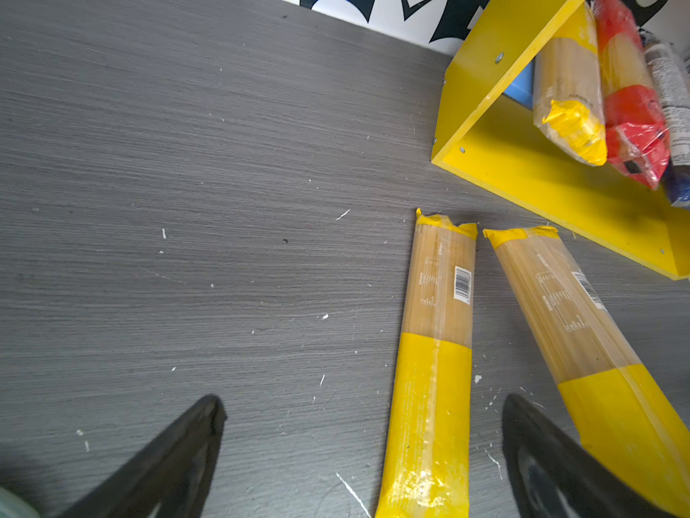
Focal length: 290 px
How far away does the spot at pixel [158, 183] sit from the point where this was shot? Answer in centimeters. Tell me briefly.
About 30.5 cm from the camera.
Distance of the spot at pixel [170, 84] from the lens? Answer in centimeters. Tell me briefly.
Approximately 34.1 cm.
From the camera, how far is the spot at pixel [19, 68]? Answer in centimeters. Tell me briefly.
About 30.1 cm from the camera.
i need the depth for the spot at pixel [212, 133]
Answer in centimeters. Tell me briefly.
Looks like 33.8 cm.
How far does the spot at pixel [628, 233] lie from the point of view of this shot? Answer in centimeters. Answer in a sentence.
Its depth is about 48.2 cm.
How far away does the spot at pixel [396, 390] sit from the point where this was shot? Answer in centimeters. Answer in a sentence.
It's roughly 29.9 cm from the lens.
